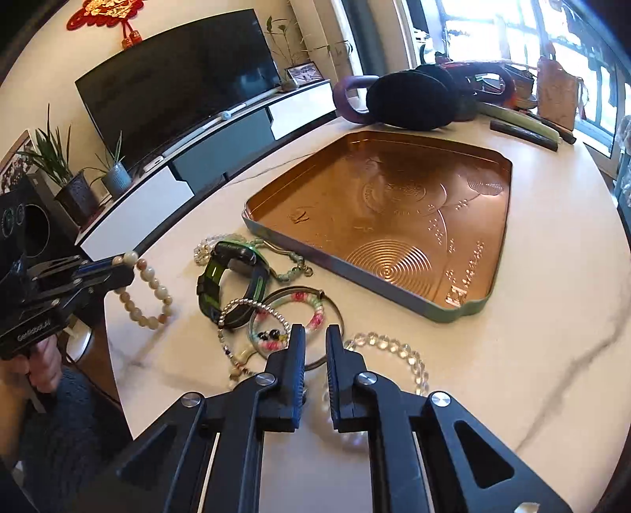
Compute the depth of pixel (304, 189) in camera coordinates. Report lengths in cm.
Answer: 28.5
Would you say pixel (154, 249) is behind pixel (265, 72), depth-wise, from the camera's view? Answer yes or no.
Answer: no
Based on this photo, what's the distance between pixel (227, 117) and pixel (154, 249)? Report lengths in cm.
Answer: 108.5
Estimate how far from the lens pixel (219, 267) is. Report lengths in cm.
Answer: 20.1
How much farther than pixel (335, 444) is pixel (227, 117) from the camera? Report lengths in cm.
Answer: 93.6
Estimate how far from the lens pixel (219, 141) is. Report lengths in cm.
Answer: 102.5
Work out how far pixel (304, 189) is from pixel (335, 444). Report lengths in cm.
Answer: 26.4
